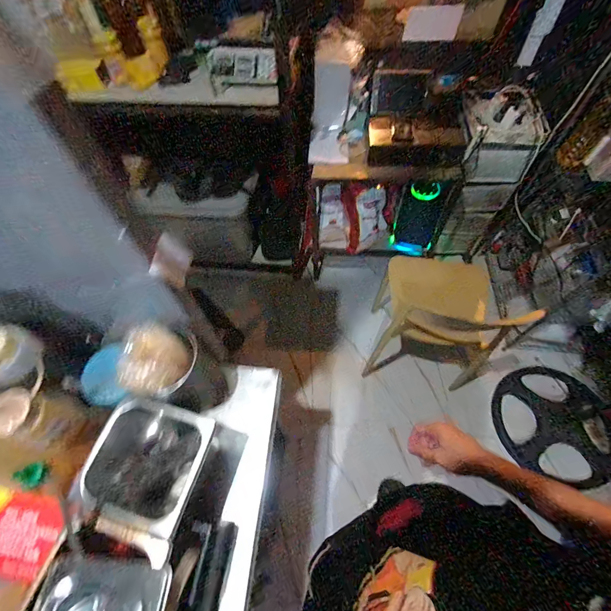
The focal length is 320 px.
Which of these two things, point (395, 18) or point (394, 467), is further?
point (394, 467)

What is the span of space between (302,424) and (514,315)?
1.164m

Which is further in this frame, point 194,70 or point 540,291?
point 540,291

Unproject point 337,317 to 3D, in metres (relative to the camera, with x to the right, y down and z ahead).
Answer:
(0.165, 0.060, 1.609)

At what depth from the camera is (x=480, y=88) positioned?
4.011 feet

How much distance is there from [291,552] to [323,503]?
205 mm

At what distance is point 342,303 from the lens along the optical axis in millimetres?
1621

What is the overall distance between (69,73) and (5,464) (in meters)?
1.209

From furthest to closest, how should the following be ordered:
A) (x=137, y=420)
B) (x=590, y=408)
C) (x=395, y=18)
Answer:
(x=590, y=408), (x=395, y=18), (x=137, y=420)

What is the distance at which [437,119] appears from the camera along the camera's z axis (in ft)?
4.071

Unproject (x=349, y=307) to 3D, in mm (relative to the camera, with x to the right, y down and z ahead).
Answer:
(226, 10, 1624)

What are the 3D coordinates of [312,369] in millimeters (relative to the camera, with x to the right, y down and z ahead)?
(35, 308, 1518)

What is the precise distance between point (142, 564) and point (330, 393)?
111.8 cm

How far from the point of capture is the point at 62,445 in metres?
0.496

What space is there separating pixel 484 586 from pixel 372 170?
131.7 centimetres

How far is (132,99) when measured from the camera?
114.0 centimetres

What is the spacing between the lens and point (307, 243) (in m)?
1.543

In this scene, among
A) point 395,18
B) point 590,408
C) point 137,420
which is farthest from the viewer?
point 590,408

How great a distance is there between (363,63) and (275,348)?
1253mm

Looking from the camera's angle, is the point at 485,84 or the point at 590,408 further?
the point at 590,408

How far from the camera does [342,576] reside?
497 millimetres

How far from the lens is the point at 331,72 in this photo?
123.1cm

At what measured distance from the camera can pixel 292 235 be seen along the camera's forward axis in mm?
1522
